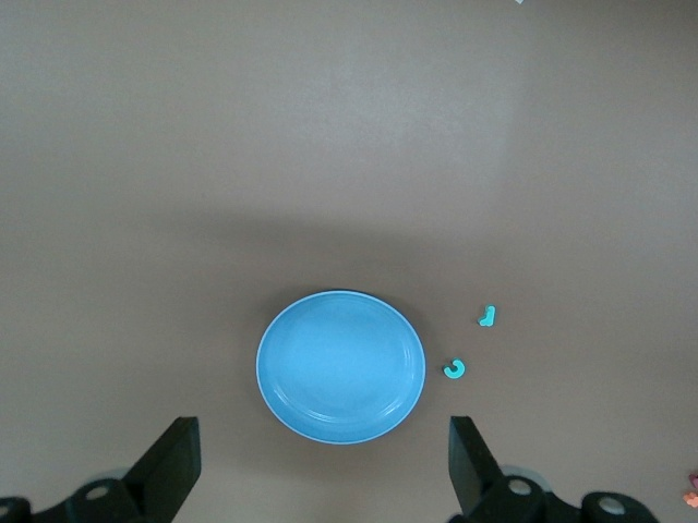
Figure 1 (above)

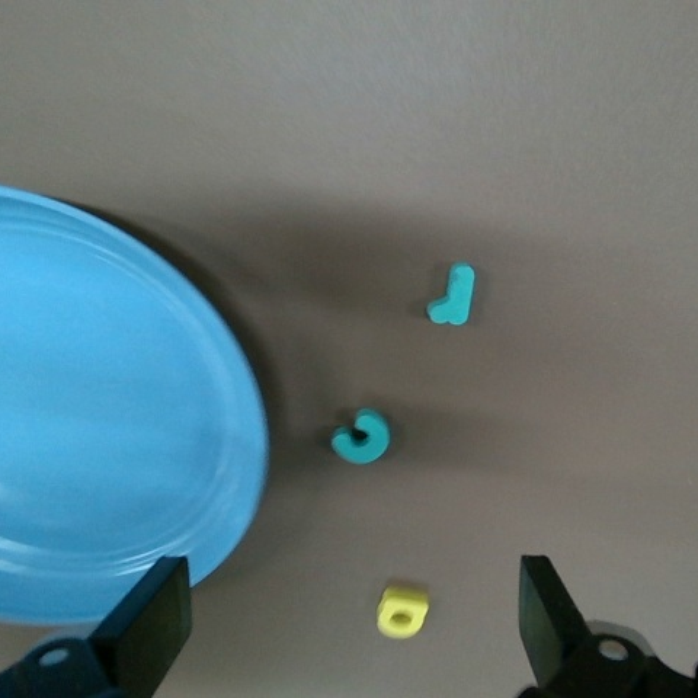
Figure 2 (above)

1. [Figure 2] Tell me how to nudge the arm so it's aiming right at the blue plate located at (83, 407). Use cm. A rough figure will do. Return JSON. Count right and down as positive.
{"right_cm": -12, "down_cm": -3}
